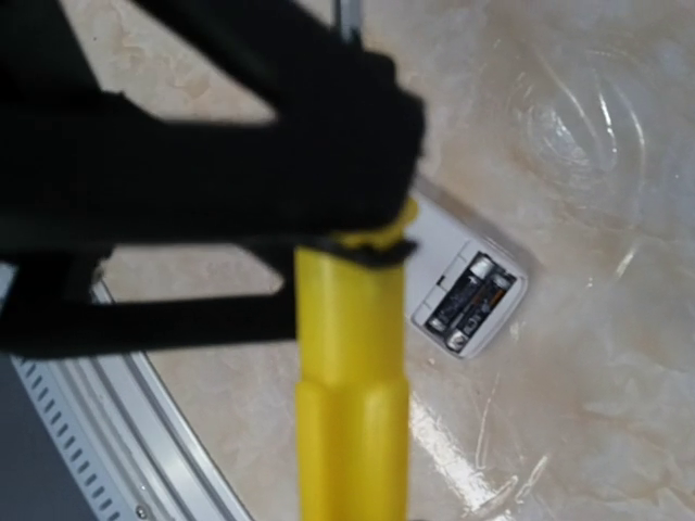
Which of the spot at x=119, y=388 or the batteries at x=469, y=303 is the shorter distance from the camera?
batteries at x=469, y=303
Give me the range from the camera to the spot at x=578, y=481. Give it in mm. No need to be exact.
246
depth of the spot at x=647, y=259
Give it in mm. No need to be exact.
232
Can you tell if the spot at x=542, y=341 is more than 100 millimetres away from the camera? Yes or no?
Yes.
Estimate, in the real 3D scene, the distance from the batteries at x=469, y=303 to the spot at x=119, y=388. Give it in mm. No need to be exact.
247
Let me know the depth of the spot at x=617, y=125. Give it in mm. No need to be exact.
235
